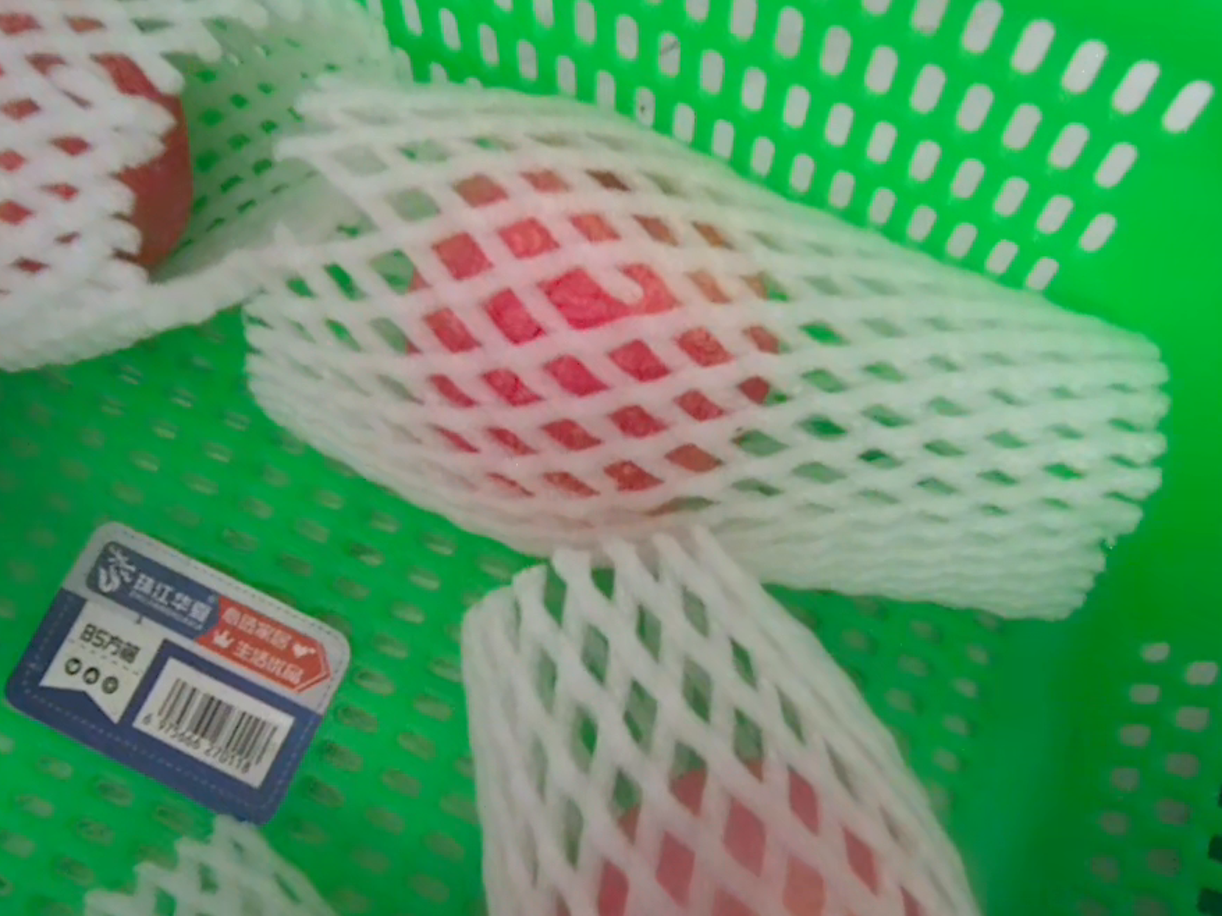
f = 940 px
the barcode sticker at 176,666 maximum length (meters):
0.053
